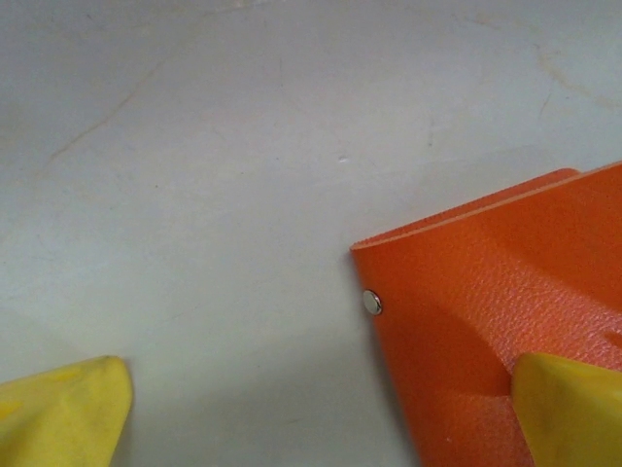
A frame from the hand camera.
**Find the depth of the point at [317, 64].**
96 millimetres

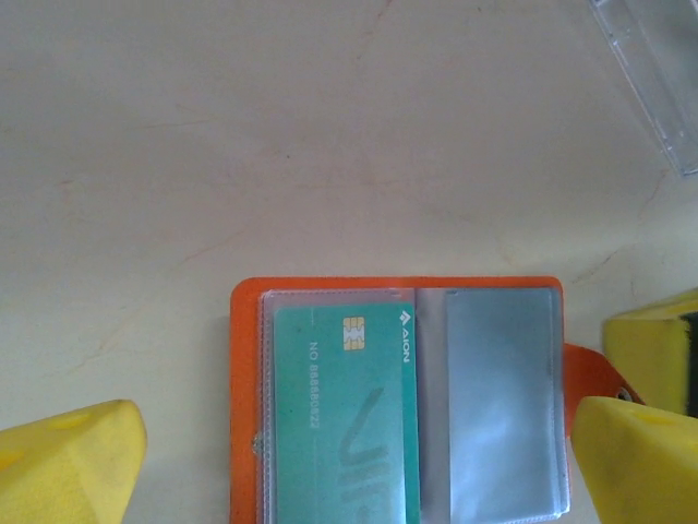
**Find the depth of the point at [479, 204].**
186 millimetres

